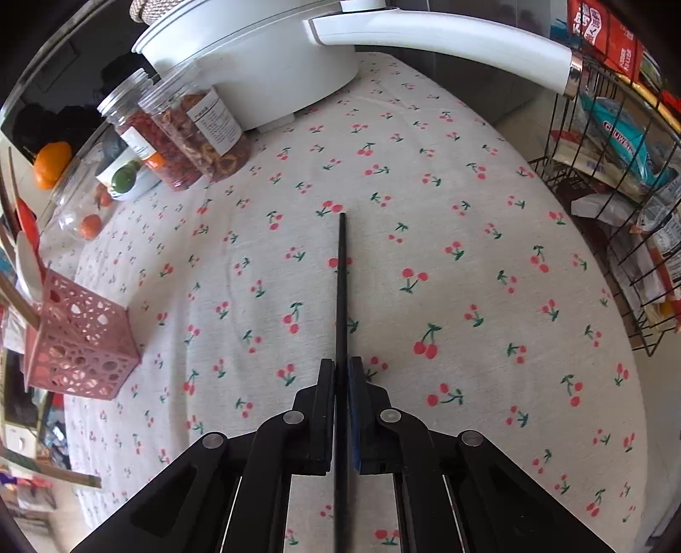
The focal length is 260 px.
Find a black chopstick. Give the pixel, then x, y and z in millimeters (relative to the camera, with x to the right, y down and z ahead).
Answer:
[341, 276], at (-1, -13, 144)

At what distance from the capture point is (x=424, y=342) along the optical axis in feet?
0.406

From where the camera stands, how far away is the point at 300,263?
15.8 cm

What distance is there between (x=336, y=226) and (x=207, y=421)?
148mm

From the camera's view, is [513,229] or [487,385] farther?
[513,229]

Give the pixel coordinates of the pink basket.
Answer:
(81, 344)

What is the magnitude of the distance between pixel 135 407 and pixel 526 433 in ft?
0.875

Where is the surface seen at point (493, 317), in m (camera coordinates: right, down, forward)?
(0.077, 0.009, 0.118)

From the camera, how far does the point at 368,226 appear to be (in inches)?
6.12

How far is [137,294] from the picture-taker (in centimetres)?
19.1

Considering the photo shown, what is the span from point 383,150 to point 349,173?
0.035m

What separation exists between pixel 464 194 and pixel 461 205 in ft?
0.033

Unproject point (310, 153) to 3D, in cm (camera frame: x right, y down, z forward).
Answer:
(-2.7, -12.2, 19.4)

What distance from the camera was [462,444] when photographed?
6.3cm

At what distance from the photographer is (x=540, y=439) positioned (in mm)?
87

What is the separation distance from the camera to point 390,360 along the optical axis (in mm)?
125

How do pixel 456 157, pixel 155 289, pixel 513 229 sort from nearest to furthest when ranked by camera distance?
1. pixel 513 229
2. pixel 456 157
3. pixel 155 289

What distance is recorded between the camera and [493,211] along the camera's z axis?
138 millimetres

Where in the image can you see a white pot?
(264, 55)

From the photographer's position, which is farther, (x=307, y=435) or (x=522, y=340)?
(x=522, y=340)
